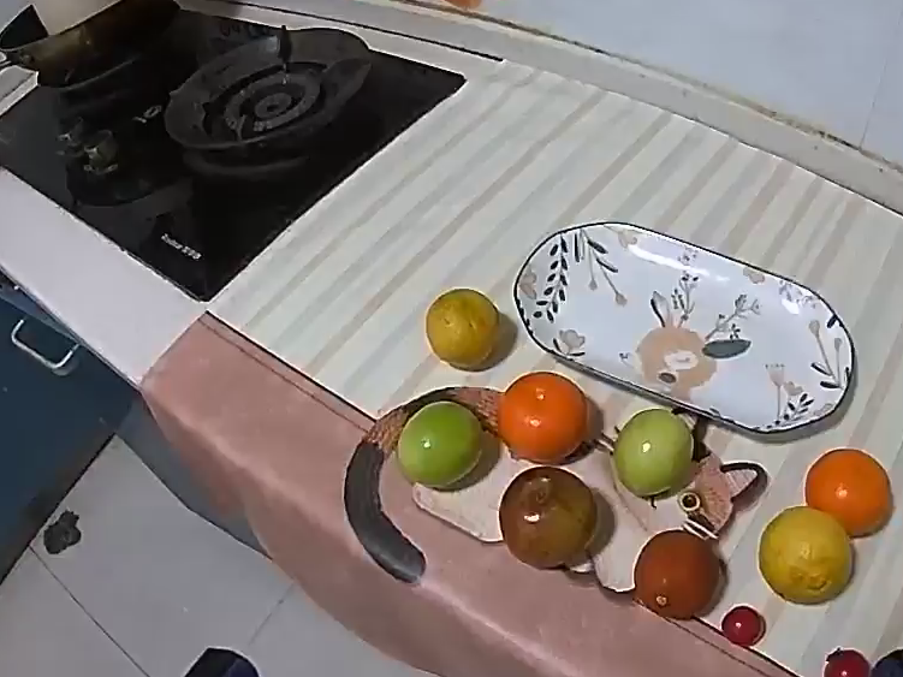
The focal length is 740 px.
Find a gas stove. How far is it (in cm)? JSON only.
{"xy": [219, 138], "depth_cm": 71.5}
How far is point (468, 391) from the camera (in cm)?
57.4
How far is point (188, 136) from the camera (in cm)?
69.4
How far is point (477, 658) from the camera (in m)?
0.529
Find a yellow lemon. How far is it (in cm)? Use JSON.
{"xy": [805, 553], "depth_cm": 44.9}
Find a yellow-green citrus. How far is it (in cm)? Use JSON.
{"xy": [462, 325], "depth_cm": 54.3}
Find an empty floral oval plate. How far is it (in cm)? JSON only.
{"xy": [778, 391], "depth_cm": 56.3}
